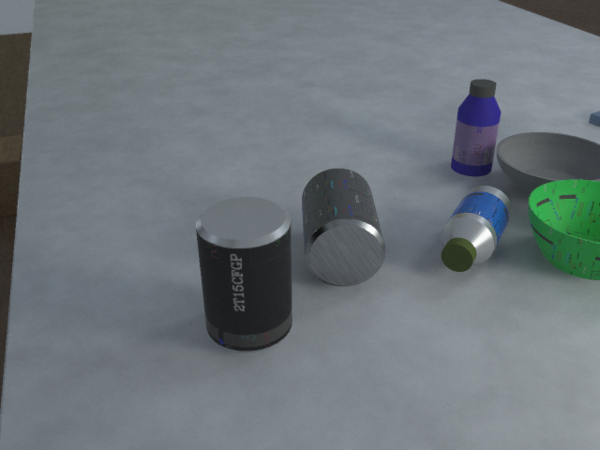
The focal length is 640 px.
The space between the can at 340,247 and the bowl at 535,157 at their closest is 17.2 centimetres.
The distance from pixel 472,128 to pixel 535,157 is 9.9 centimetres.
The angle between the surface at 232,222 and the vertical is 90°.
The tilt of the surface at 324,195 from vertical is 64°.
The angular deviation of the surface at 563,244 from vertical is 14°.
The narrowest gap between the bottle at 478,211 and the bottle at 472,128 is 12.0 centimetres.
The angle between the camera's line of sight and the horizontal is 31°.
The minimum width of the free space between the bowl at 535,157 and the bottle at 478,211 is 6.3 centimetres.
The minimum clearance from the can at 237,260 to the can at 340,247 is 3.7 centimetres.
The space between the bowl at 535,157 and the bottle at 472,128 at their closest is 0.6 centimetres.
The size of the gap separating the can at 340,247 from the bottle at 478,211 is 5.5 centimetres.
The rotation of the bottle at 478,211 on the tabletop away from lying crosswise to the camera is 61°.
